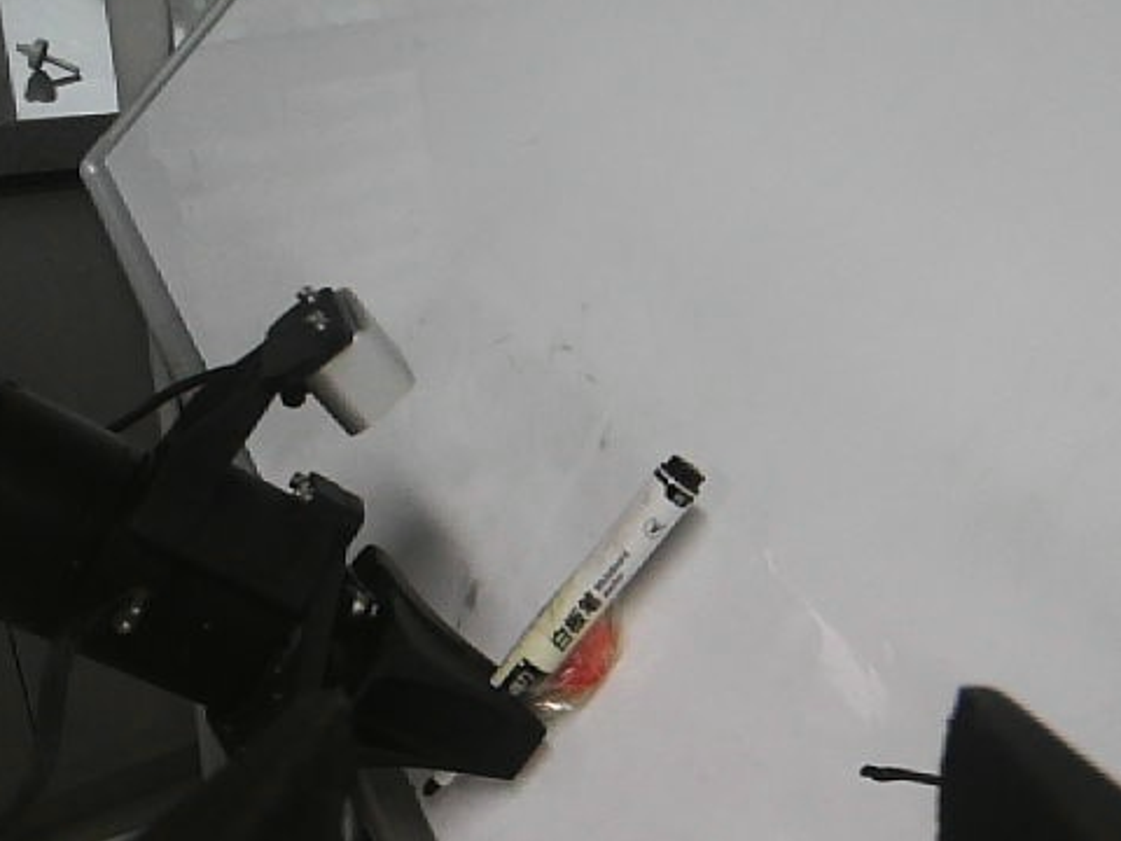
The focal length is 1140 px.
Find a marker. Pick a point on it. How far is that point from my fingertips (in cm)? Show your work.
Where the fingertips would meet: pixel (672, 772), depth ≈ 11.7 cm
Marker: pixel (669, 491), depth ≈ 36.5 cm
Forward = object depth − fingertip depth = 36.5 − 11.7 = 24.8 cm
Right of the fingertips ≈ 0.0 cm
Down from the fingertips ≈ -2.2 cm
Distance = √(forward² + right² + down²) = √(24.8² + 0.0² + (-2.2)²) = 24.9 cm
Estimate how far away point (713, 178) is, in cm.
43.1
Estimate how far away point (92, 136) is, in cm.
87.0
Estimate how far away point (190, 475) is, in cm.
29.3
